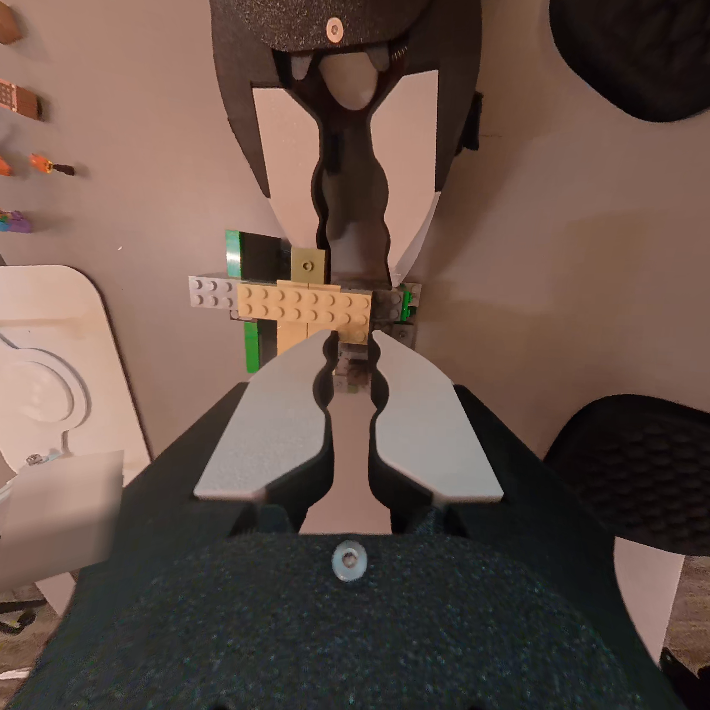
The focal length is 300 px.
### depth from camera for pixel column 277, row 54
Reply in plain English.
The range from the camera to pixel column 277, row 54 is 115 millimetres.

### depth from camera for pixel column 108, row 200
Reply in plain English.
The range from the camera to pixel column 108, row 200 is 227 millimetres.

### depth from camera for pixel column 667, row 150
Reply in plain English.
The range from the camera to pixel column 667, row 150 is 186 millimetres.

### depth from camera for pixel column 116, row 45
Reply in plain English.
The range from the camera to pixel column 116, row 45 is 194 millimetres.

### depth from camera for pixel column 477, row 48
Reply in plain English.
The range from the camera to pixel column 477, row 48 is 103 millimetres.

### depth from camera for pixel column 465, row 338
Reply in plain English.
The range from the camera to pixel column 465, row 338 is 238 millimetres.

